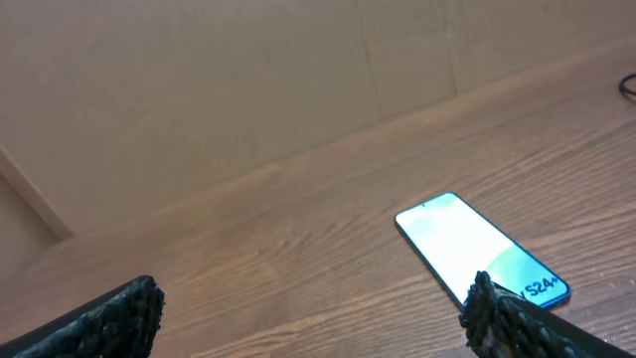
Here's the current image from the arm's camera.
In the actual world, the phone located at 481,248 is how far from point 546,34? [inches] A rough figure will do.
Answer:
20
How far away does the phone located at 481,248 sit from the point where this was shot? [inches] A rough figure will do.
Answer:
11
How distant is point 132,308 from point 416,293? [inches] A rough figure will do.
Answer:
10
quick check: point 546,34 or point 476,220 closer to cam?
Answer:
point 476,220
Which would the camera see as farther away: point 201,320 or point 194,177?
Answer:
point 194,177
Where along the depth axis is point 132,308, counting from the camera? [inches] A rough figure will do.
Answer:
3
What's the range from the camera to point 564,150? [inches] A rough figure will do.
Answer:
15
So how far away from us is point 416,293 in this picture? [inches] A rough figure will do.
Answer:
11
